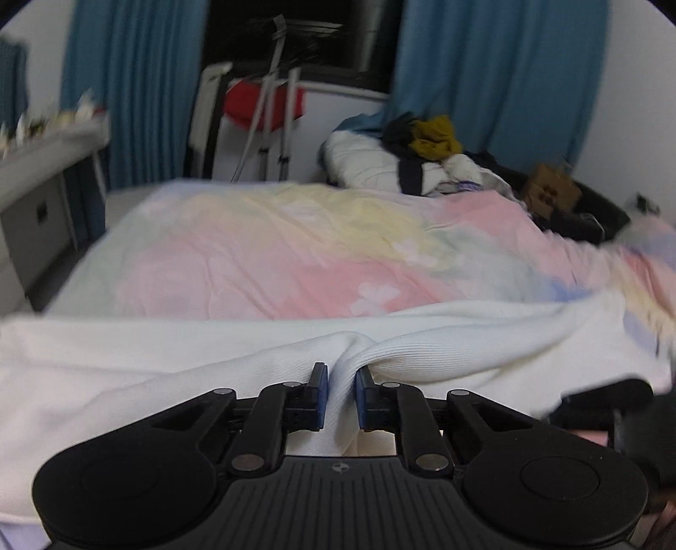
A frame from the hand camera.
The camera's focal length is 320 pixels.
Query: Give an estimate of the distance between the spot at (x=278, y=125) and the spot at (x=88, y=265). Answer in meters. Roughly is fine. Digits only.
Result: 1.21
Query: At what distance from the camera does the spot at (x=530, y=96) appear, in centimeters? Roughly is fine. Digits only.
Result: 136
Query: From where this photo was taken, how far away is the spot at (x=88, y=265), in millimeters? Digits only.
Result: 371
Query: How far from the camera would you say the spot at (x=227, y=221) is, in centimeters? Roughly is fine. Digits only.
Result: 49
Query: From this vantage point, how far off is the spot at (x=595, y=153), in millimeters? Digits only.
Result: 1422
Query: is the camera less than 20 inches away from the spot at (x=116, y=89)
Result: no
